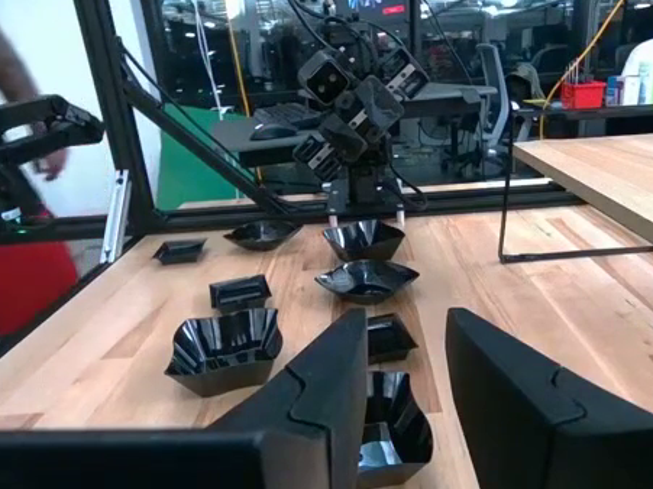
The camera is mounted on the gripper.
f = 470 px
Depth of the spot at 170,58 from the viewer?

137.6 inches

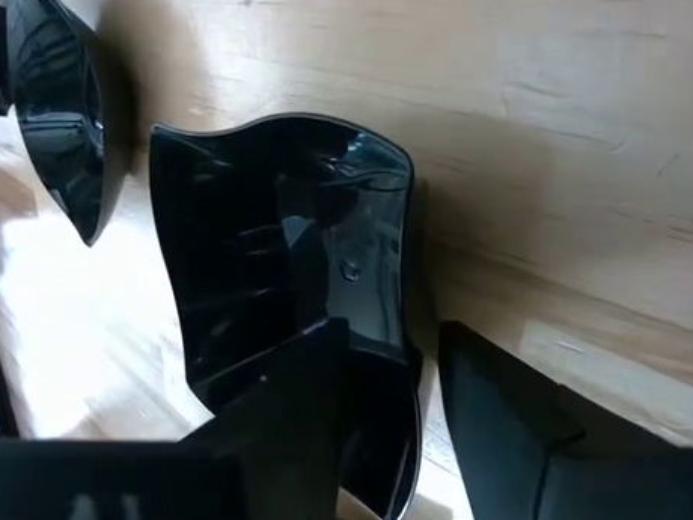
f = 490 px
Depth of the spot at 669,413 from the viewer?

3.8 inches

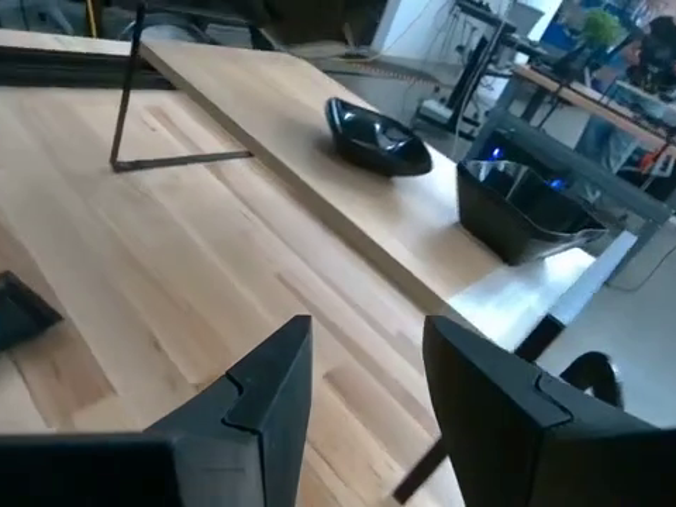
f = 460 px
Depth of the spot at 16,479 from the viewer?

1.4 inches

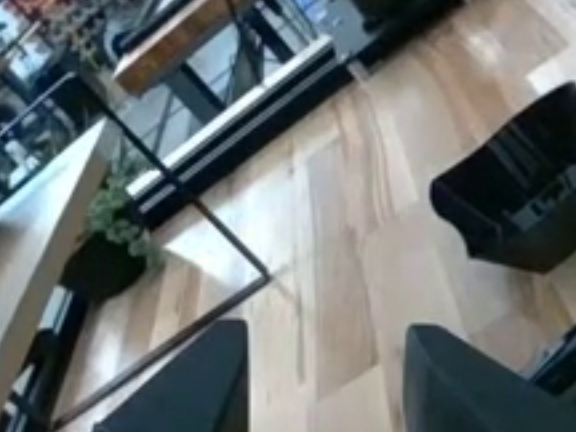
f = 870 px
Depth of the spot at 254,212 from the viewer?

26.7 inches

